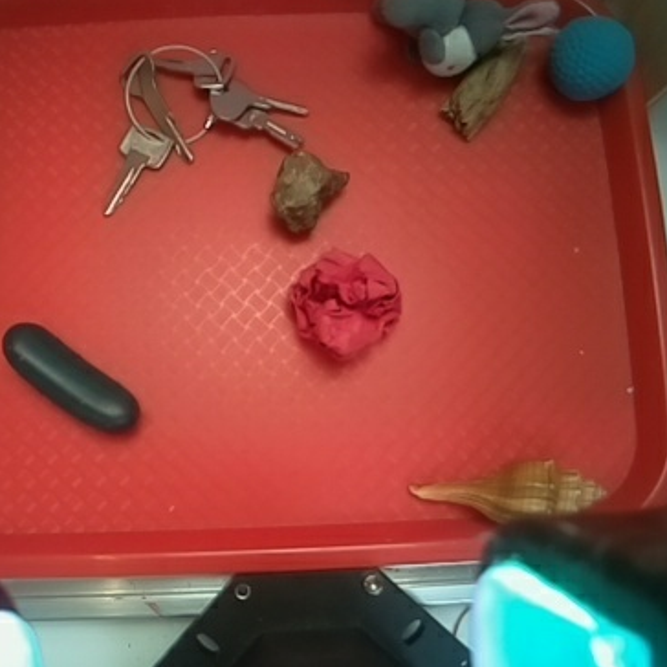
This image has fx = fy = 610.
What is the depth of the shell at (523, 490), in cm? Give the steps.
Actual size ~ 6.8 cm
Edge pixels: (441, 503), (593, 480)
Apparent size = sqrt((593 - 441)**2 + (503 - 480)**2) = 154 px
Depth = focal length * actual size / apparent size = 610 * 6.8 / 154 = 26.9 cm
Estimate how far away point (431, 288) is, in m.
0.30
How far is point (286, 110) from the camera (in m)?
0.30
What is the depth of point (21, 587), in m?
0.28
